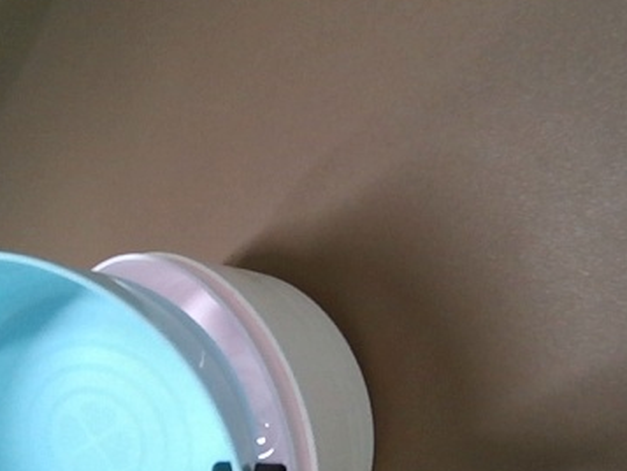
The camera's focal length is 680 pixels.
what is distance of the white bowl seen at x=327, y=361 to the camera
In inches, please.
7.9 inches.
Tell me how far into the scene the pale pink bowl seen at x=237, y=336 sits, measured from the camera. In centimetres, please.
17.5 centimetres.
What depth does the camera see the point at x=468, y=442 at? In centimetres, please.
20.2 centimetres.
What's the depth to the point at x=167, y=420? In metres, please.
0.192 metres.
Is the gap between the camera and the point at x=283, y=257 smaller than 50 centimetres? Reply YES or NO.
YES.
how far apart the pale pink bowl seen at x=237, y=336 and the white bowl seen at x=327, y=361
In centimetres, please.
3.7 centimetres.
